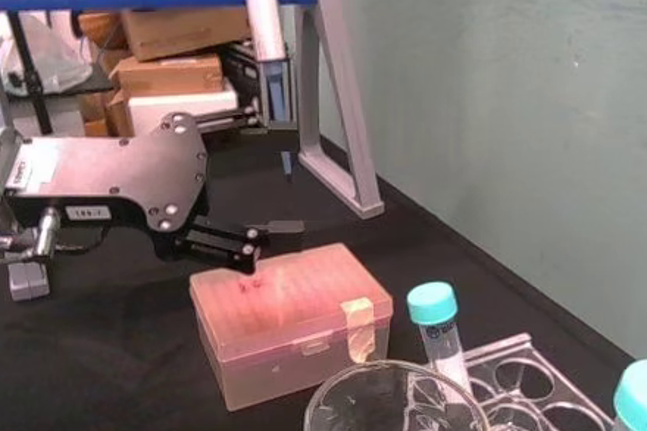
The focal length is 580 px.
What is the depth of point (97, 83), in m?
1.167
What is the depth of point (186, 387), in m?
0.377
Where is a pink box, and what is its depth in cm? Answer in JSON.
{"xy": [281, 330], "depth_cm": 35.3}
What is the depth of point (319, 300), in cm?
37.6
